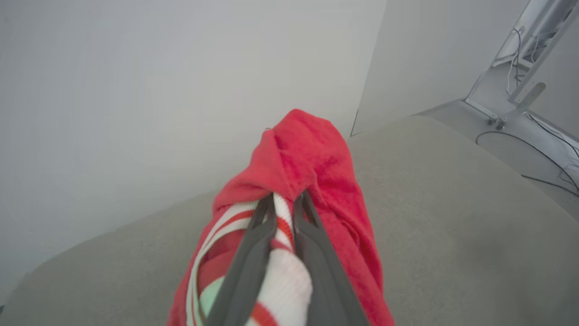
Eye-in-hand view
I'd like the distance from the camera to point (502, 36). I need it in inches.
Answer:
40.0 inches.
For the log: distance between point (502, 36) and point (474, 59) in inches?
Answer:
7.1 inches.
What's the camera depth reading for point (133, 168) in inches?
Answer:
20.4 inches.
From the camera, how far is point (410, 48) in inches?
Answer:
31.1 inches.
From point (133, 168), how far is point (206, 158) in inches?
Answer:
6.7 inches.
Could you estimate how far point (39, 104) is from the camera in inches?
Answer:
13.5 inches.
